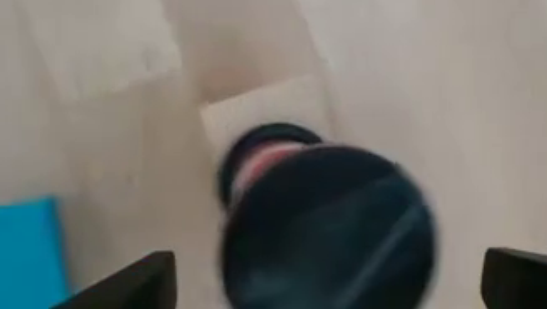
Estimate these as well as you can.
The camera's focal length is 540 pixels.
[request] A mislabeled point sits on the black cap located at (326, 253) although it was supposed to mark the teal block located at (5, 268). Is the mistake an offset to the right or left?
[reply] right
[request] A robot reported the teal block located at (5, 268) as the less distant object compared with the black cap located at (326, 253). Was that report accurate?
[reply] no
[request] After a quarter turn to the right, which edge would the teal block located at (5, 268) be closer to, the bottom or top?
[reply] top
